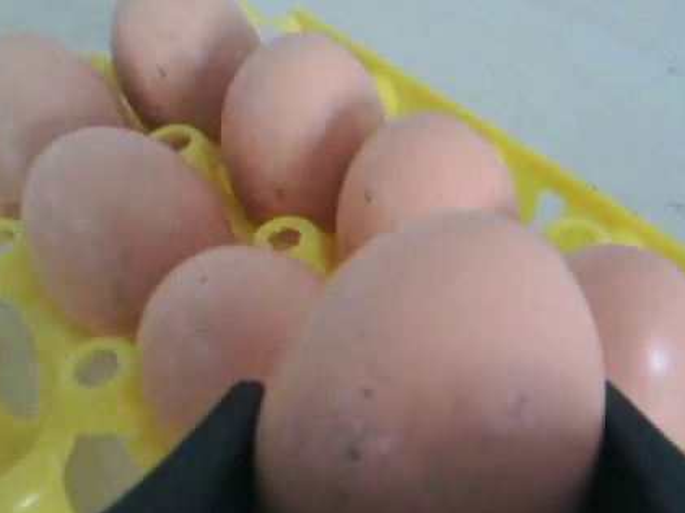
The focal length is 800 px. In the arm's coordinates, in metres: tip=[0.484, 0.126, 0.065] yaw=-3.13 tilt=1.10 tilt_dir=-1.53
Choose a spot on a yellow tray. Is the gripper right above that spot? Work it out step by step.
Yellow tray: pixel (91, 398)
Spot straight below the gripper: (423, 440)
Error right in the image ≈ -0.065 m
Error up in the image ≈ 0.024 m
Image right, in the arm's axes = (cos(yaw), sin(yaw)) = (cos(-3.13), sin(-3.13)) = (-1.000, -0.012)
Image up, in the arm's axes = (-sin(yaw), cos(yaw)) = (0.012, -1.000)
Move = error right × image right + error up × image up = -0.065 × (-1.000, -0.012) + 0.024 × (0.012, -1.000) = (0.065, -0.023) m
Goal = tip + move = (0.484, 0.126) + (0.065, -0.023) = (0.549, 0.103) m
Length of the move = √(0.065² + (-0.023)²) = 0.069 m
Lined up (within 0.02 m)? 0.069 ≥ 0.02, so no
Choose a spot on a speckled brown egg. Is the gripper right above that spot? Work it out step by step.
Speckled brown egg: pixel (186, 38)
Spot straight below the gripper: (423, 440)
Error right in the image ≈ -0.063 m
Error up in the image ≈ 0.120 m
Image right, in the arm's axes = (cos(yaw), sin(yaw)) = (cos(-3.13), sin(-3.13)) = (-1.000, -0.012)
Image up, in the arm's axes = (-sin(yaw), cos(yaw)) = (0.012, -1.000)
Move = error right × image right + error up × image up = -0.063 × (-1.000, -0.012) + 0.120 × (0.012, -1.000) = (0.064, -0.119) m
Goal = tip + move = (0.484, 0.126) + (0.064, -0.119) = (0.548, 0.007) m
Length of the move = √(0.064² + (-0.119)²) = 0.135 m
Lined up (within 0.02 m)? 0.135 ≥ 0.02, so no
